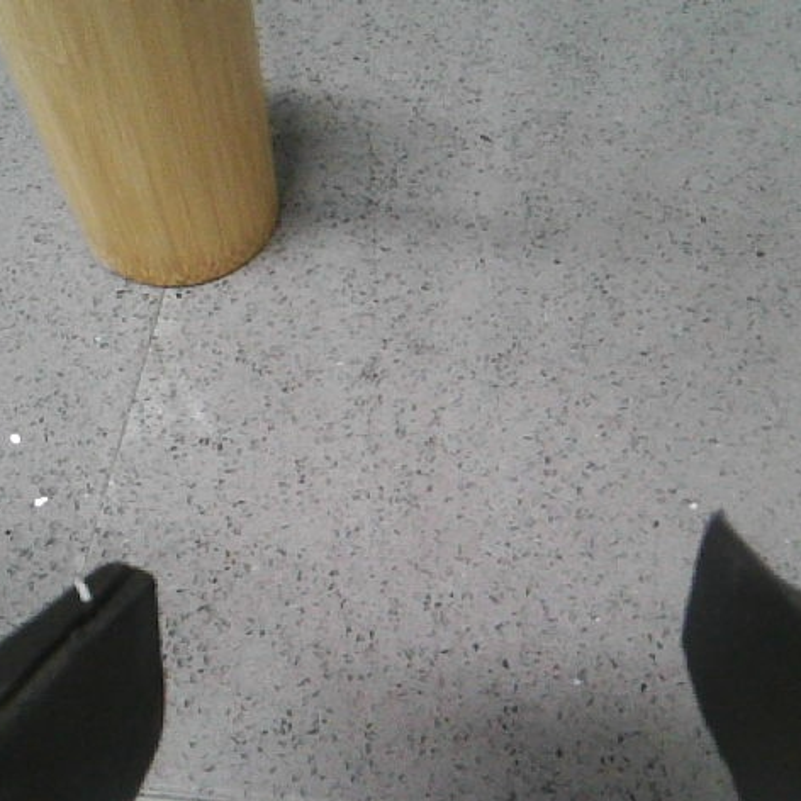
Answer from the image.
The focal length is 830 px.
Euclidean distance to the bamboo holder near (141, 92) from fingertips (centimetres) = 20
